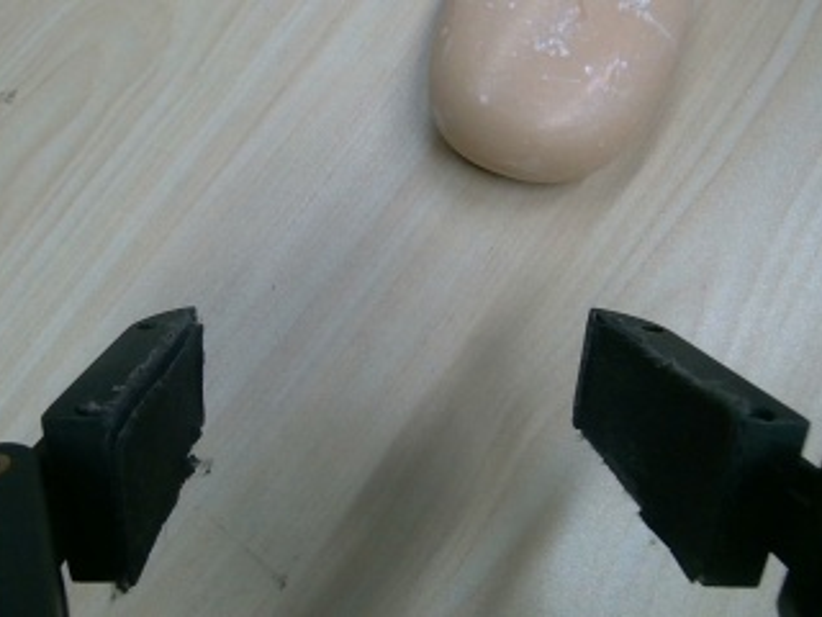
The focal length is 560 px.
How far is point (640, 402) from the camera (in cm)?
8.2
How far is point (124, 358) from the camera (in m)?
0.08
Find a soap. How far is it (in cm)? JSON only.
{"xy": [553, 78], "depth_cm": 12.4}
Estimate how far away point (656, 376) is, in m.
0.08
